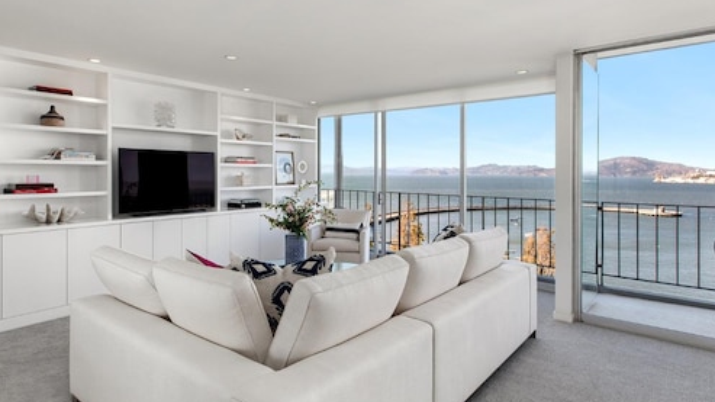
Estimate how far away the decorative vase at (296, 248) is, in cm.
433.6
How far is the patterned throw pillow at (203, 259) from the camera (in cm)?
217.5
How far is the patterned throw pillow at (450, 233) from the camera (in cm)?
314.1
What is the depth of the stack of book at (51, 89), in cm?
392.9
